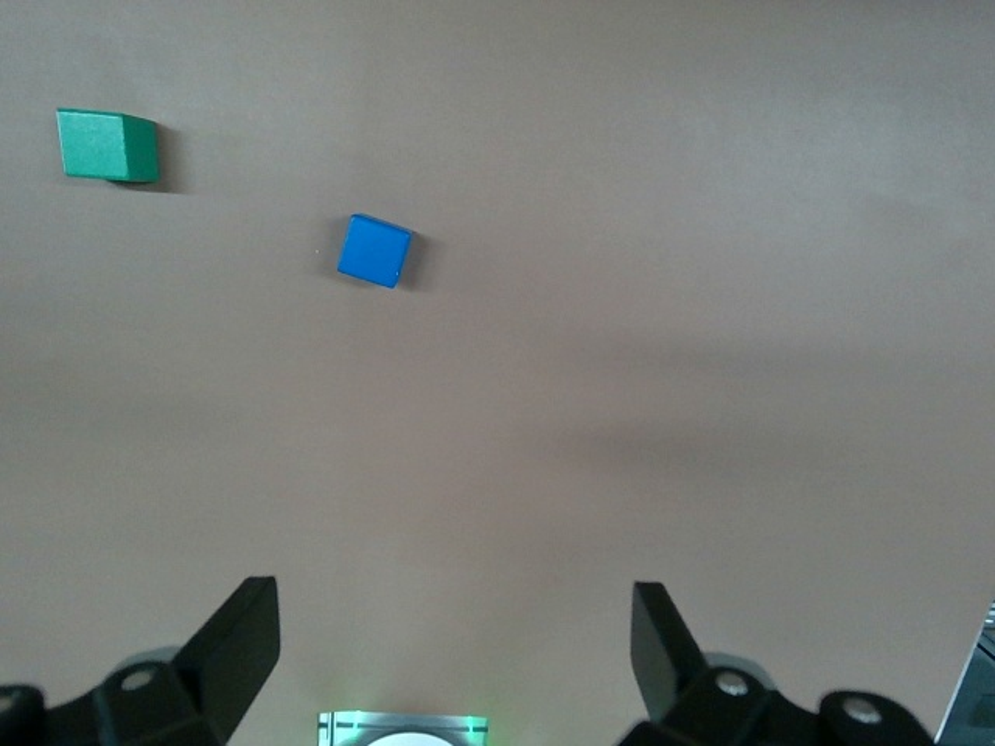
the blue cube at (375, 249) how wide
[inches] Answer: 2.0 inches
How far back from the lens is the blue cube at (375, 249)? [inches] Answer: 19.7 inches
